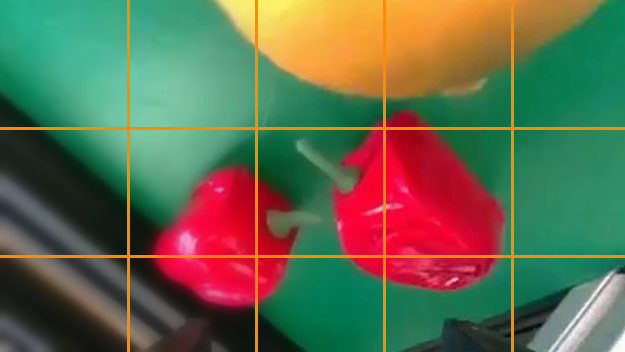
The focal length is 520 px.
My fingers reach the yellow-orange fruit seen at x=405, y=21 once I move 0.2 cm right, 5.9 cm up and 4.3 cm back.
